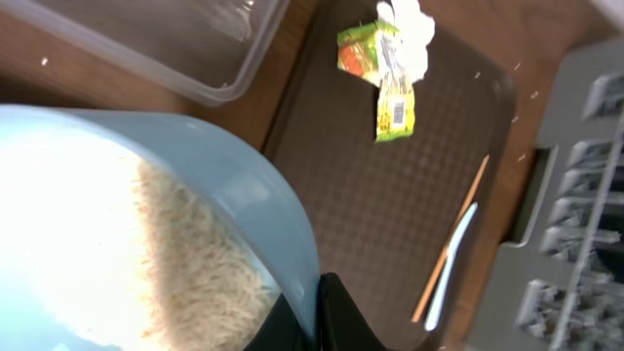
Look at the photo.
Query: Is the surface at x=541, y=302 nearer than 800 mm to the camera or not? (Y/N)
Result: Y
Query: Which of the surface at x=222, y=315 and the surface at x=485, y=92 is at the greater distance from the camera?
Result: The surface at x=485, y=92, I'd say.
Query: Can you tell if the surface at x=421, y=174 is more than 200 mm away from the camera? (Y/N)
Result: Y
Query: The surface at x=223, y=103 is how far from the camera?
Result: 324 mm or so.
Query: In this picture, how far from the camera is the surface at x=220, y=60?
Result: The surface at x=220, y=60 sits about 323 mm away.
Query: So how far is the surface at x=485, y=92 from the surface at x=72, y=79?
Result: They're about 475 mm apart.
Query: How far from the camera would you say the surface at x=72, y=79 is?
Result: It's about 283 mm away.
